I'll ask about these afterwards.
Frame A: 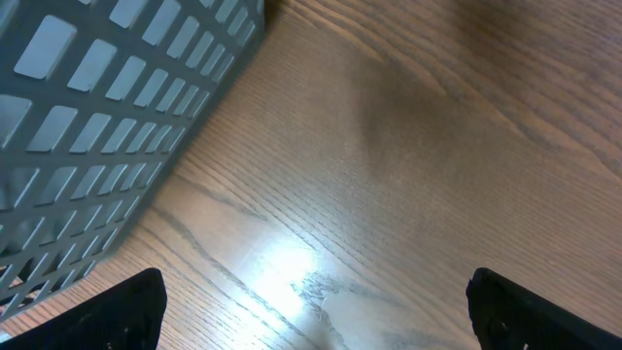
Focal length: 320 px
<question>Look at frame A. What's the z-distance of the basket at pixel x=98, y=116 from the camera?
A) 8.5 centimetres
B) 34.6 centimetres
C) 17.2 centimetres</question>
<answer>C</answer>
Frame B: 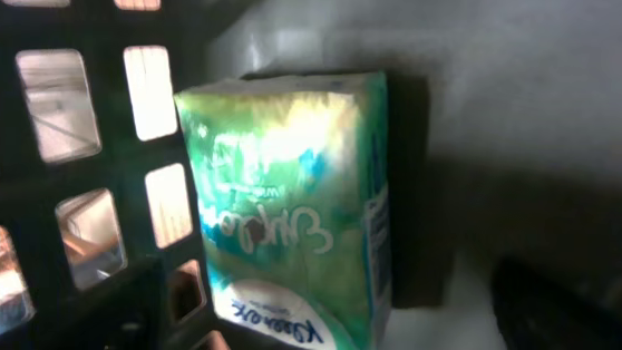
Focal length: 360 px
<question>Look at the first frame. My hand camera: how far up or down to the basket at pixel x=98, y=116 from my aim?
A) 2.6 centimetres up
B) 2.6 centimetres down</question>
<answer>A</answer>
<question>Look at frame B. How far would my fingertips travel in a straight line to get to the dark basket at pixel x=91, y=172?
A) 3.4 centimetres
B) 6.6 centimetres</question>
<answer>B</answer>
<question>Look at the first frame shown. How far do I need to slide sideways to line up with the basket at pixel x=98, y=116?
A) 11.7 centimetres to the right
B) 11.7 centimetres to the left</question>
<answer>B</answer>
